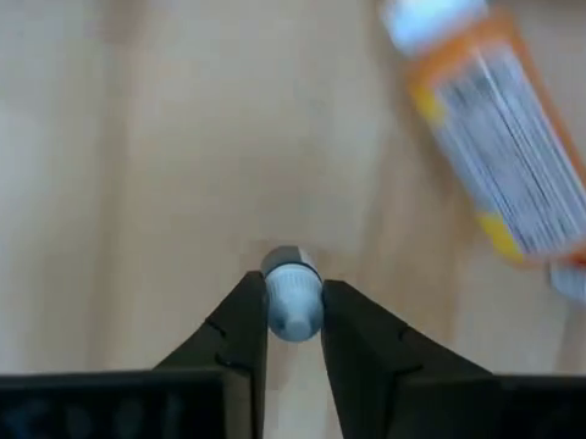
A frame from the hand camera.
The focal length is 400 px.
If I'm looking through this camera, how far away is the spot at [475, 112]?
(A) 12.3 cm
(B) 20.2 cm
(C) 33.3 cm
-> A
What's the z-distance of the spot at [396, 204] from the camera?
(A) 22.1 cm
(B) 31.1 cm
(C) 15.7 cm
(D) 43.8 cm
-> C
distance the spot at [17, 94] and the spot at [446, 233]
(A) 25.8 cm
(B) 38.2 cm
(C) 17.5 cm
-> C
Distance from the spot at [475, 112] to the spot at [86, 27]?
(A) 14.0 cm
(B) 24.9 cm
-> A
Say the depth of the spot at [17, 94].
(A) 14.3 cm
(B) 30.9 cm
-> A
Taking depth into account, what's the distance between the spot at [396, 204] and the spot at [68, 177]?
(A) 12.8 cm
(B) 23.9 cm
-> A
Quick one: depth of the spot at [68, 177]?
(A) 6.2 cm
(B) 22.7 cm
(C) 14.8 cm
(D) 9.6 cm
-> C
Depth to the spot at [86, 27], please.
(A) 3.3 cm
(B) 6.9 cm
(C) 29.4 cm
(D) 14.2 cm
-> D
